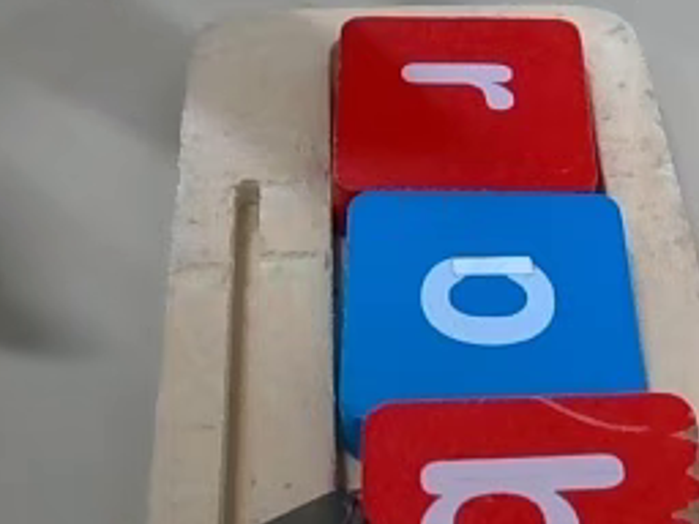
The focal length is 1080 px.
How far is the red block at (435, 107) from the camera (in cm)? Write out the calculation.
Physical size ≈ 3.1 cm
Edges: (335, 119), (587, 91)
Size in pixels = √((587 − 335)² + (119 − 91)²) = 254 px
Distance = focal length × physical size / size in pixels = 1080 × 3.1 / 254 = 13.2 cm
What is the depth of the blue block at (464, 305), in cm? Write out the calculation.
Physical size ≈ 3.1 cm
Edges: (342, 324), (631, 281)
Size in pixels = √((631 − 342)² + (324 − 281)²) = 292 px
Distance = focal length × physical size / size in pixels = 1080 × 3.1 / 292 = 11.5 cm
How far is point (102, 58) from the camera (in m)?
0.15
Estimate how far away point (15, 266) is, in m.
0.13
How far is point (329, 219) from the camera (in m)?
0.12
